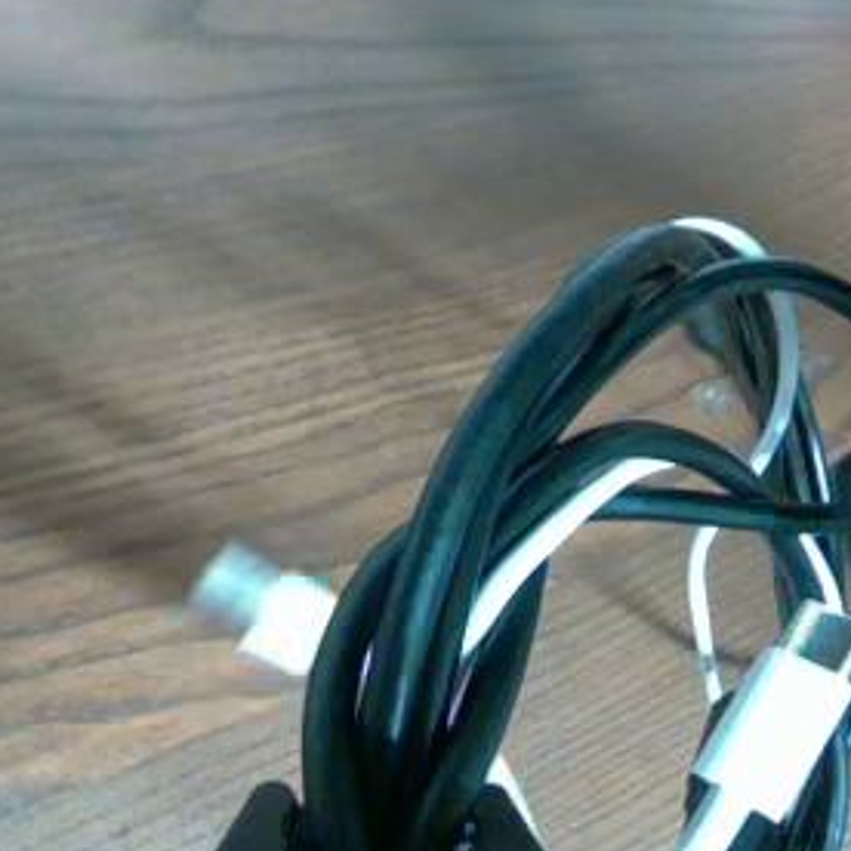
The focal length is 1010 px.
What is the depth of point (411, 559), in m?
0.09
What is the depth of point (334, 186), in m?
0.38
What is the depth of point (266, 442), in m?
0.33
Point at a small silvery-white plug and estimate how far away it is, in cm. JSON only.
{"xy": [260, 596], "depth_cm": 31.5}
